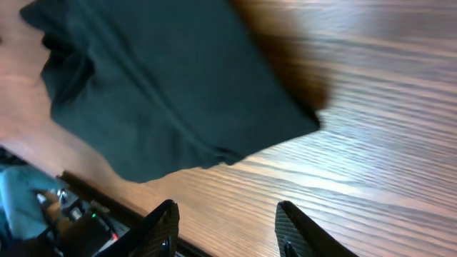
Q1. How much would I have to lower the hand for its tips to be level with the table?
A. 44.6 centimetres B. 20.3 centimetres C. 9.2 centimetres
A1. C.

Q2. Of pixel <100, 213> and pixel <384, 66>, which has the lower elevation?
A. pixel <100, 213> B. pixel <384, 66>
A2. B.

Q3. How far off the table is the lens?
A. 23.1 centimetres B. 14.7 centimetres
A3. B.

